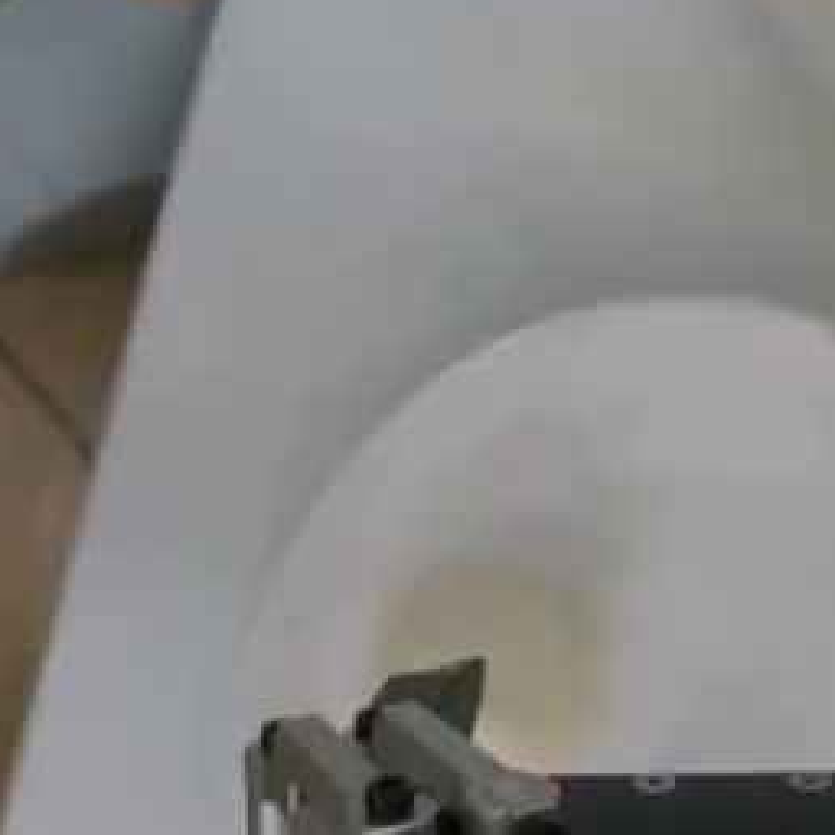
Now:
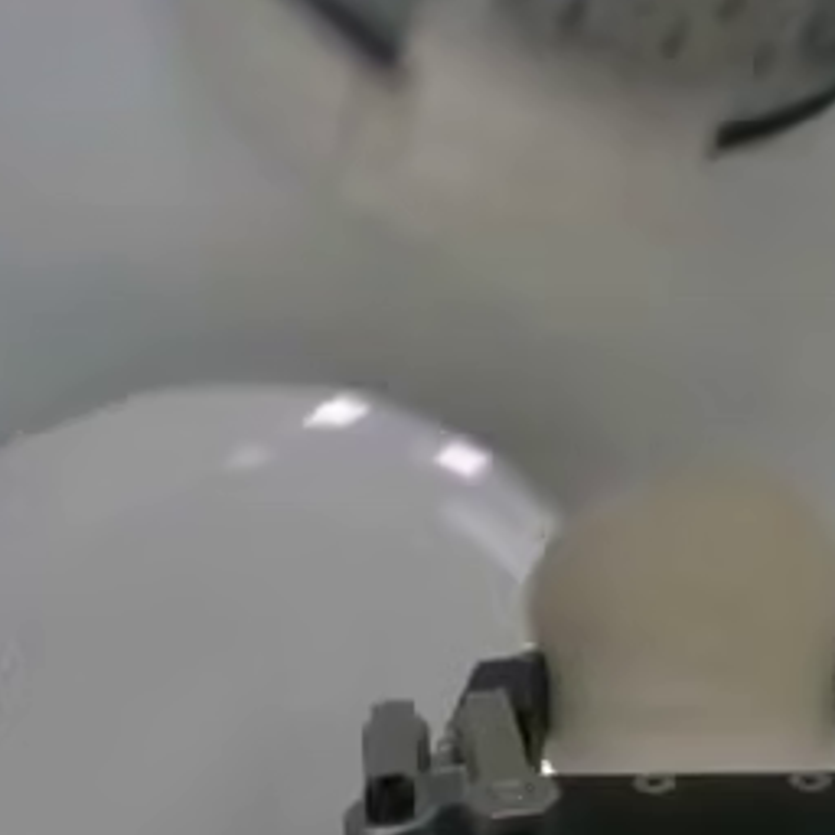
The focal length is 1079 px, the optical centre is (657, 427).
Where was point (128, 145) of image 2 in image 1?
[638, 43]
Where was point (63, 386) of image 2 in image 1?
[548, 285]
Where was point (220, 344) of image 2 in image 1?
[698, 260]
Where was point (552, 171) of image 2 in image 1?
out of view
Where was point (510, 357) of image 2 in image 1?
out of view
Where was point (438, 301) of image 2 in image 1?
out of view
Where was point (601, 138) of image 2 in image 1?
out of view
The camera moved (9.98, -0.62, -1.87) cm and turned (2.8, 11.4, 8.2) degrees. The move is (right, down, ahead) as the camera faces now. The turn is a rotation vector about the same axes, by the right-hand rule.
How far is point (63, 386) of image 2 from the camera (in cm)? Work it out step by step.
In image 1: (548, 285)
Lens distortion: small
Corrected for the turn = (548, 285) rotated by (-2.8, -11.4, -8.2) degrees = (309, 367)
Disparity in x = 309 − 63 = 246 px
Pixels from centre = 309 − 657 = -348 px
Depth = (focal length × move right − pixels from centre × move ahead) ÷ disparity = (1079 × 9.98 − (-348) × (-1.87)) ÷ 246 = (10768.42 − 650.76) ÷ 246 = 10117.66 ÷ 246 = 41.1 cm
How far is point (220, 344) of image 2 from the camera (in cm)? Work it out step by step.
In image 1: (698, 260)
Lens distortion: small
Corrected for the turn = (698, 260) rotated by (-2.8, -11.4, -8.2) degrees = (462, 323)
Disparity in x = 462 − 220 = 242 px
Pixels from centre = 462 − 657 = -195 px
Depth = (focal length × move right − pixels from centre × move ahead) ÷ disparity = (1079 × 9.98 − (-195) × (-1.87)) ÷ 242 = (10768.42 − 364.65) ÷ 242 = 10403.77 ÷ 242 = 43.0 cm
